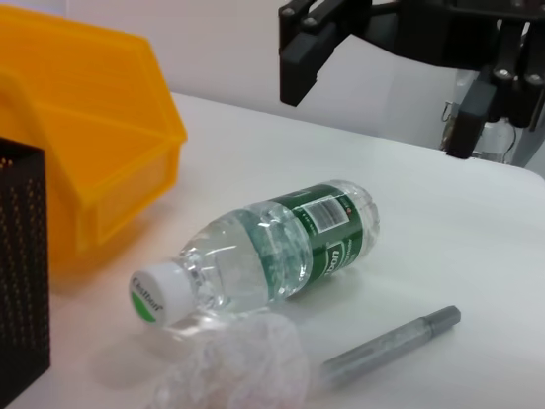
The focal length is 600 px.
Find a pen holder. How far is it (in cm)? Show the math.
Position in the image: (25, 337)
Edge pixels: (24, 146), (24, 389)
Size in pixels = 389 - 146 = 243 px
Physical size ≈ 11.0 cm
Depth = focal length · physical size / size in pixels = 600 · 11.0 / 243 = 27.2 cm
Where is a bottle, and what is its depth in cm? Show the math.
Position in the image: (267, 250)
Edge pixels: (239, 209), (270, 302)
Size in pixels = √((270 - 239)² + (302 - 209)²) = 98 px
Physical size ≈ 5.5 cm
Depth = focal length · physical size / size in pixels = 600 · 5.5 / 98 = 33.7 cm
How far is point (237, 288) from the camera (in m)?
0.319
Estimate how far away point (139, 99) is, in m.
0.418
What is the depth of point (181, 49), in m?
0.736
